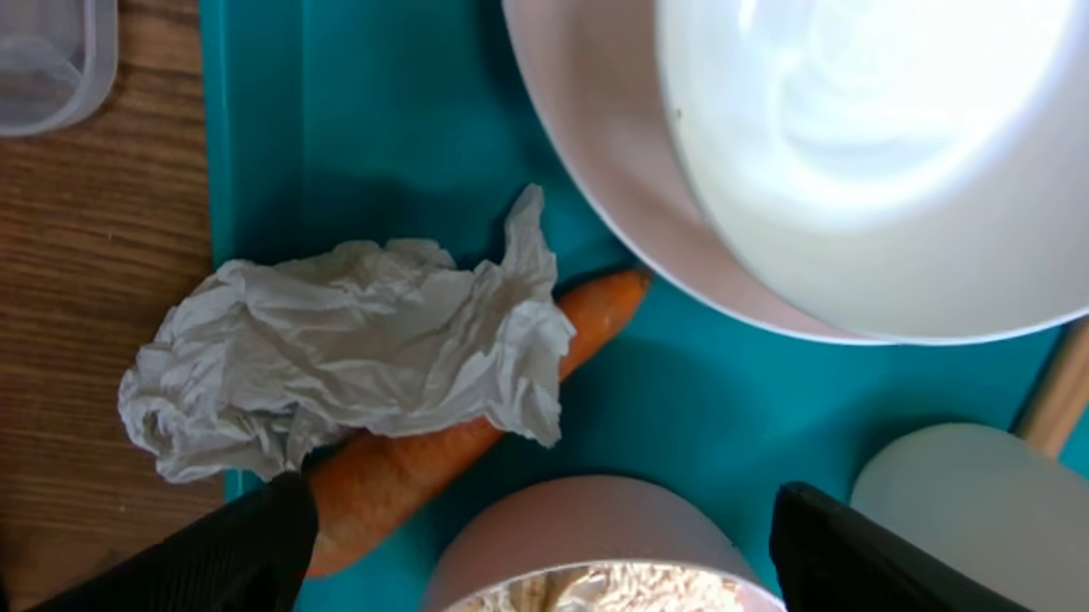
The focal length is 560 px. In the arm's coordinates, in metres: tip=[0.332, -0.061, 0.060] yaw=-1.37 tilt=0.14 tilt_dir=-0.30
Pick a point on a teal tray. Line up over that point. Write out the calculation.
Teal tray: at (341, 138)
Where the gripper would land: (535, 439)
Error right in the picture ~ -0.046 m
Error up in the picture ~ 0.057 m
Picture right, in the arm's axes = (cos(yaw), sin(yaw)) = (cos(-1.37), sin(-1.37)) = (0.199, -0.980)
Picture up, in the arm's axes = (-sin(yaw), cos(yaw)) = (0.980, 0.199)
Move = error right * picture right + error up * picture up = -0.046 * (0.199, -0.980) + 0.057 * (0.980, 0.199) = (0.047, 0.056) m
Goal = tip + move = (0.332, -0.061) + (0.047, 0.056) = (0.379, -0.005) m
Length of the move = sqrt(0.047**2 + 0.056**2) = 0.073 m
Already lined up (within 0.02 m)? 0.073 >= 0.02, so no
